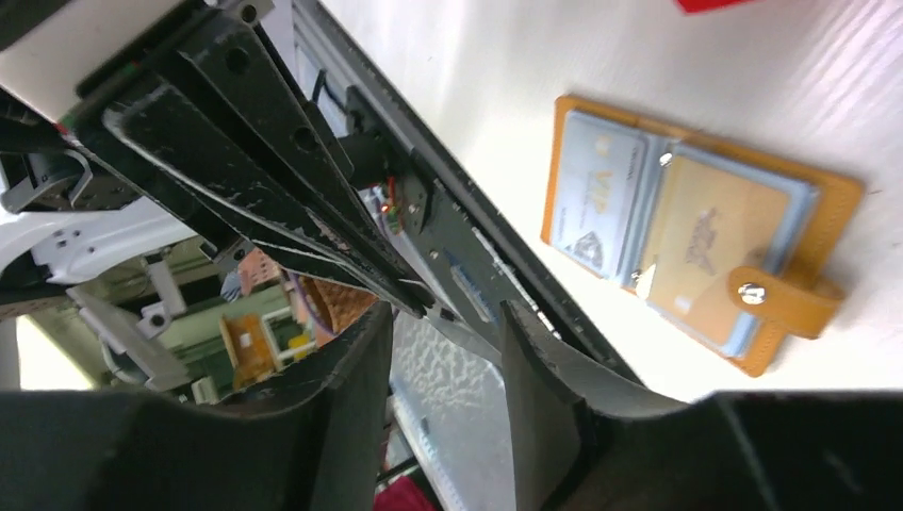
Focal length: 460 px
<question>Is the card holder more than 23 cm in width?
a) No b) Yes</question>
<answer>a)</answer>
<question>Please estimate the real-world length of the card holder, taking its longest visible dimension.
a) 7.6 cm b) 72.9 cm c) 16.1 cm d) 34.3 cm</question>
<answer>c)</answer>
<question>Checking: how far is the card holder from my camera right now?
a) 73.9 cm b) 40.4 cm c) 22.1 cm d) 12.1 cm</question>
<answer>c)</answer>
